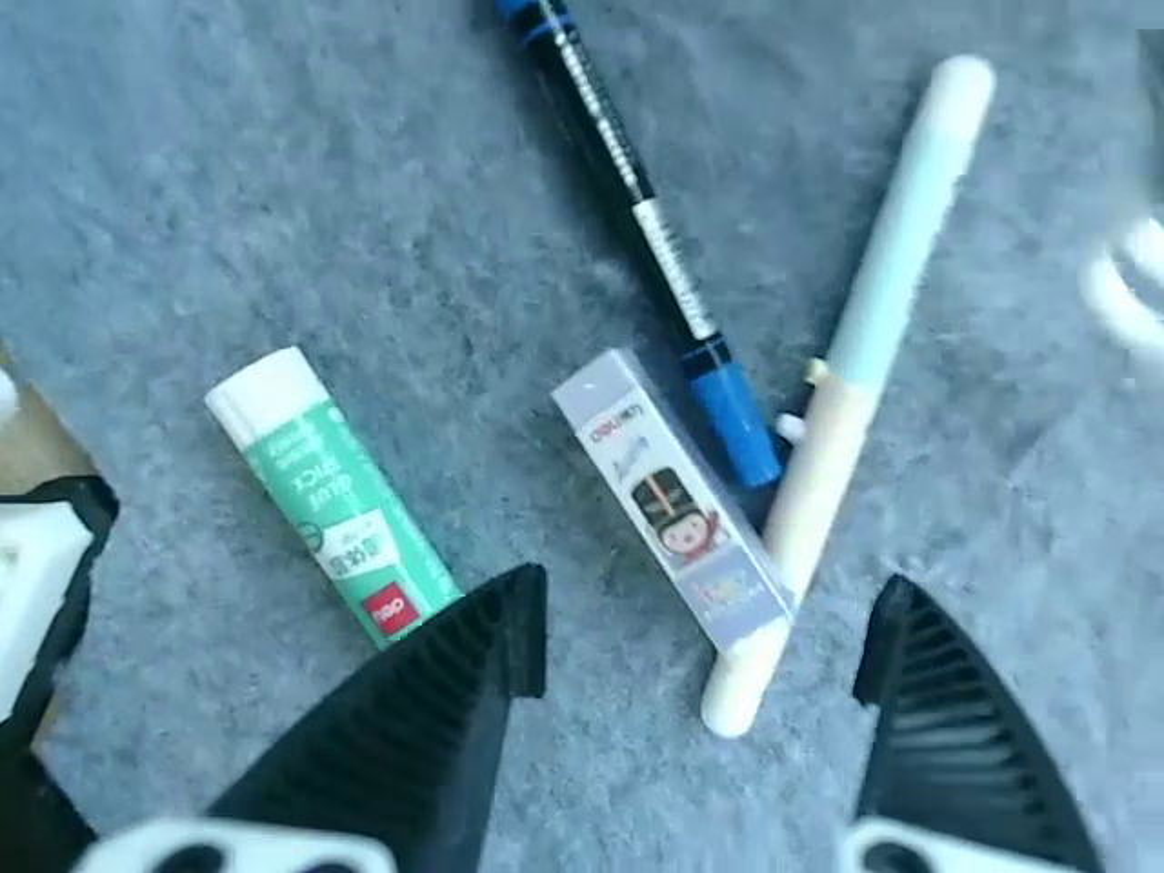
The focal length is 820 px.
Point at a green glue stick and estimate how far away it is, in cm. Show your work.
Location: (328, 491)
Edge pixels: (291, 524), (376, 465)
Size in pixels = sqrt((376 - 291)^2 + (524 - 465)^2) = 103 px
True size: about 1.9 cm
Depth = focal length * true size / size in pixels = 820 * 1.9 / 103 = 15.1 cm
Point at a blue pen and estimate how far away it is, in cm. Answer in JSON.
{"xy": [637, 219], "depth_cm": 15.9}
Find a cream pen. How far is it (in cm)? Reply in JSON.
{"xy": [864, 364], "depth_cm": 16.2}
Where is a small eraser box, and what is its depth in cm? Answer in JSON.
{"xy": [673, 501], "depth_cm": 15.9}
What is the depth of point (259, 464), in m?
0.156
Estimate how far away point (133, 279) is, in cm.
16.5
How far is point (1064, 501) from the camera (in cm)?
17.7
